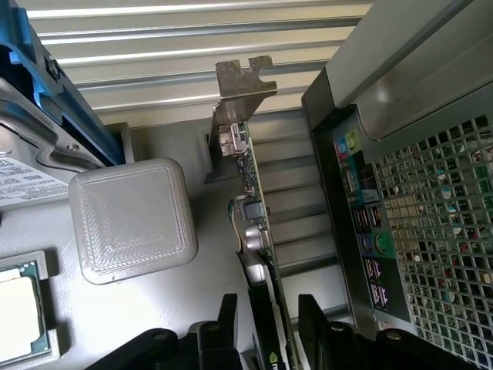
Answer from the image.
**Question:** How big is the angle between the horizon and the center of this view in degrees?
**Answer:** 75 deg

